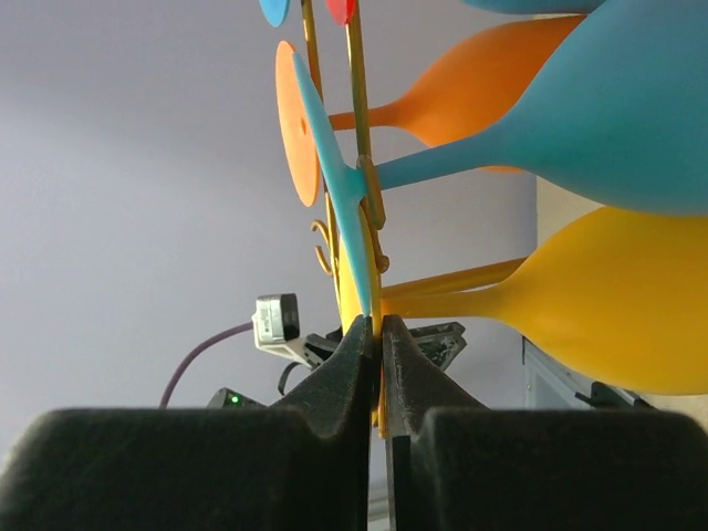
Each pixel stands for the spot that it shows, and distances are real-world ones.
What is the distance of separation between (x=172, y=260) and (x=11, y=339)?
0.779 ft

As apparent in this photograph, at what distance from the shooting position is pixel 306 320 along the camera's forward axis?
72.3 centimetres

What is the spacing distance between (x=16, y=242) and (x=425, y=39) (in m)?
0.59

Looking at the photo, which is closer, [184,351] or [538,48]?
[538,48]

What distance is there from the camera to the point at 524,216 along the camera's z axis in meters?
0.72

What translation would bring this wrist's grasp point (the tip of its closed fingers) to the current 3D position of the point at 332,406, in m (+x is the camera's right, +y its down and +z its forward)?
(-0.011, 0.006, -0.070)

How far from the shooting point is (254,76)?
61.5 cm

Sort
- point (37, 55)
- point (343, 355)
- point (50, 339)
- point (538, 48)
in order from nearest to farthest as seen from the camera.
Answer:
1. point (343, 355)
2. point (538, 48)
3. point (37, 55)
4. point (50, 339)

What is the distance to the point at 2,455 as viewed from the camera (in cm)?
71.1

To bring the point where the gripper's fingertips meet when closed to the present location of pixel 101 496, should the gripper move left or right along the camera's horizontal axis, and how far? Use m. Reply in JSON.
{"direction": "left", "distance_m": 0.024}

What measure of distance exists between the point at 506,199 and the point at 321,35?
34.4 centimetres

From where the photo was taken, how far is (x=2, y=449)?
70.9cm

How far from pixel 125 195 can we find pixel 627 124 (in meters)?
0.63

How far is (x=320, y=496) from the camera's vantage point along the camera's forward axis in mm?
45

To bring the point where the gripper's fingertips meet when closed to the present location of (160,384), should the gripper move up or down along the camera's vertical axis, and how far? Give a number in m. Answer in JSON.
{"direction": "down", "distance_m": 0.157}

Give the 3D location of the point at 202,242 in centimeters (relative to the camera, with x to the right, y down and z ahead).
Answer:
(-20.4, -3.1, 66.7)

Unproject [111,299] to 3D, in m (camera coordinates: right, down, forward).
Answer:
(-0.329, 0.046, 0.671)

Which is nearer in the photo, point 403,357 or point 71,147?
point 403,357

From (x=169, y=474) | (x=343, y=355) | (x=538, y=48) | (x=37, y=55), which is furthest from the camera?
(x=37, y=55)

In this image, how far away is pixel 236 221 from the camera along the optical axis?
66.5 cm

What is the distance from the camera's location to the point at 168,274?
2.205 ft

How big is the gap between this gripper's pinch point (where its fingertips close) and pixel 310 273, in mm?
558

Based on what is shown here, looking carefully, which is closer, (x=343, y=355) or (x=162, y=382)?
(x=343, y=355)

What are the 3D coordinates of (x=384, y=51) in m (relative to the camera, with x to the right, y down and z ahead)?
(0.040, -0.278, 0.626)

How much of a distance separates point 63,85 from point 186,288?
11.20 inches

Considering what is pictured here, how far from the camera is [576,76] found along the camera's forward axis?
123 mm

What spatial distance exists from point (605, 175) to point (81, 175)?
646 millimetres
